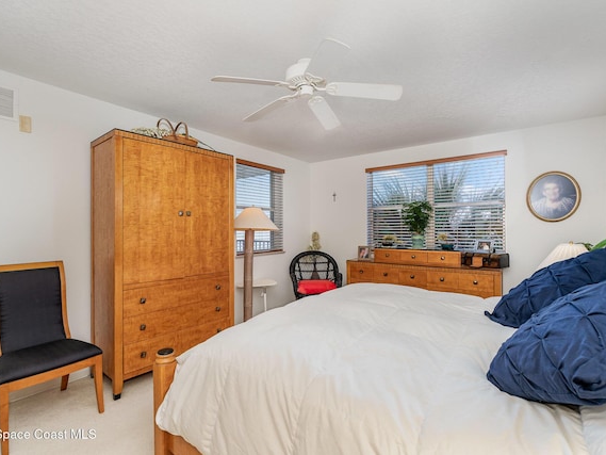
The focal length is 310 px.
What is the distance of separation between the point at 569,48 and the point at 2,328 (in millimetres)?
4267

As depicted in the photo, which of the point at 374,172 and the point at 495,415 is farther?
the point at 374,172

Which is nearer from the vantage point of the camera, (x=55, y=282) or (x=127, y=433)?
(x=127, y=433)

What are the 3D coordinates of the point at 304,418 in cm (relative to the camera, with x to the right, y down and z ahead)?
(0, 66, 107)

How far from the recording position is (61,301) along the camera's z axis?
2.40 m

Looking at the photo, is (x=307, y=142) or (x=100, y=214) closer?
(x=100, y=214)

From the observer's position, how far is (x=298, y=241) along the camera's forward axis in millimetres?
5145

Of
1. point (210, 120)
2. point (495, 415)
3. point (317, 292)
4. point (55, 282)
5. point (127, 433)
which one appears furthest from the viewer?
point (317, 292)

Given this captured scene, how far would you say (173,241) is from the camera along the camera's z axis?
276 centimetres

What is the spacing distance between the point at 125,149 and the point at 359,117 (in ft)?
7.39

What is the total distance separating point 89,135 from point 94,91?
1.30 ft

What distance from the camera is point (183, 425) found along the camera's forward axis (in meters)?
1.36

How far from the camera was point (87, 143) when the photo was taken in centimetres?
274

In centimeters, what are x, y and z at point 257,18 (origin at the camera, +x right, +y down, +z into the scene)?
(-26, -117, 173)

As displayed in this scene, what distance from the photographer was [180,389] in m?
1.42

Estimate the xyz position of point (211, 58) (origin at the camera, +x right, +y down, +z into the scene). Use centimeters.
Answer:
(-64, -117, 212)

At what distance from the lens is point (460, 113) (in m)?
3.20

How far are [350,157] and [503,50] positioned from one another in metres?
2.96

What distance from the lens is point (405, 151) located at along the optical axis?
4515 mm

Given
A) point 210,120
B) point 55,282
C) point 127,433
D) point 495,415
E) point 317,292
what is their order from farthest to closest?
point 317,292 → point 210,120 → point 55,282 → point 127,433 → point 495,415

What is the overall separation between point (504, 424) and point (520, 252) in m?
3.51

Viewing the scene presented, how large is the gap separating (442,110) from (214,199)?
8.00ft

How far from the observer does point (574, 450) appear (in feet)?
2.59
